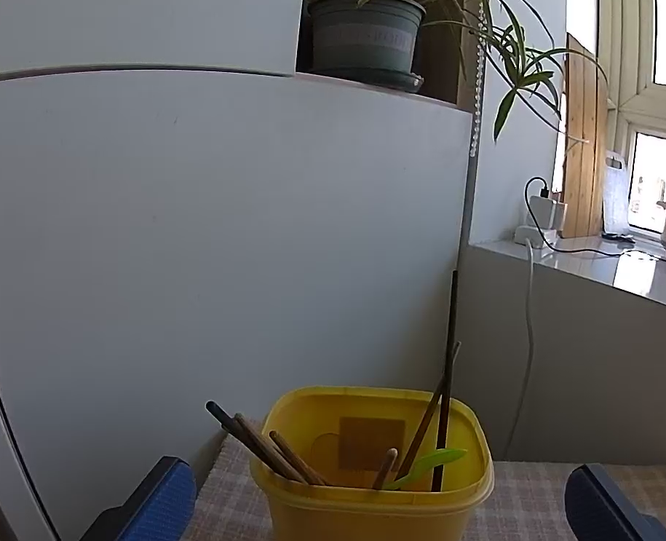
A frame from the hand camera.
(1) Would you say the green utensil at [429, 464] lies more than 50 centimetres from where the camera is?
A. Yes
B. No
Solution: B
(2) checking depth order, the surface at [415, 383] or the white cabinet at [200, 220] nearer the camera?
A. the white cabinet at [200, 220]
B. the surface at [415, 383]
Solution: A
(3) how far is the white cabinet at [200, 220] from the green utensil at [429, 464] in real life
A. 15.8 centimetres
B. 28.4 centimetres
Solution: B
(4) What's the distance from my viewpoint to the surface at [361, 382]?
A. 59.7 centimetres
B. 84.5 centimetres
Solution: A
